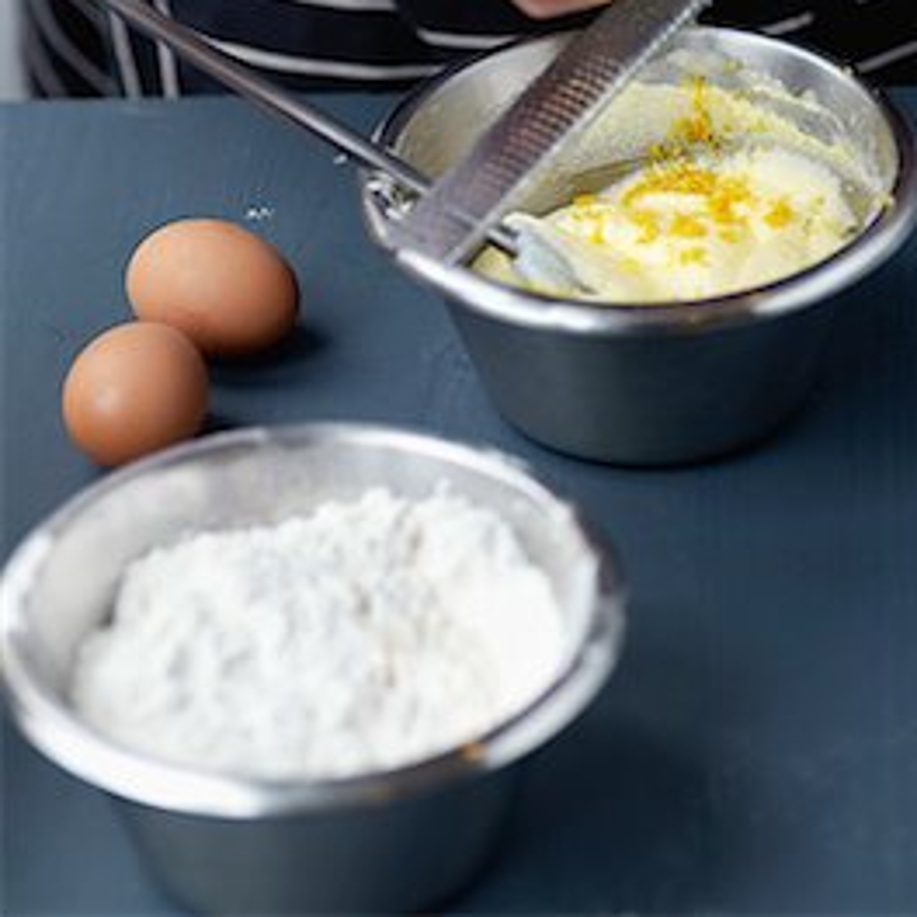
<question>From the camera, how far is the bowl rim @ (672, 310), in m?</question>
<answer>1.40 m</answer>
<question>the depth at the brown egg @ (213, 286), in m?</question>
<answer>1.51 m</answer>
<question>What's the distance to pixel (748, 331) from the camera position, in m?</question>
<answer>1.42 m</answer>
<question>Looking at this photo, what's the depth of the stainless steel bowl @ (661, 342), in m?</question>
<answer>1.41 m</answer>
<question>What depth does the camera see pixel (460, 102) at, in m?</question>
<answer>1.56 m</answer>
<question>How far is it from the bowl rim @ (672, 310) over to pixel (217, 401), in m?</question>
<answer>0.19 m</answer>
